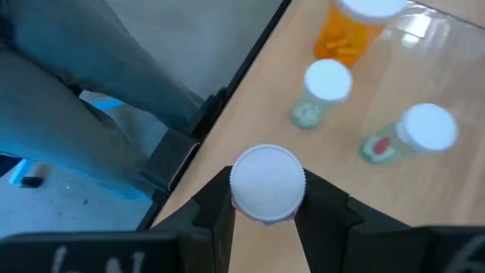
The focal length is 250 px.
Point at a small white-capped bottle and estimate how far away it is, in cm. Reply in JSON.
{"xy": [267, 183], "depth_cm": 8.3}
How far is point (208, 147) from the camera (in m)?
0.194
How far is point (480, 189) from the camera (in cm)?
18.0
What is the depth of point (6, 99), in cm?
40.7
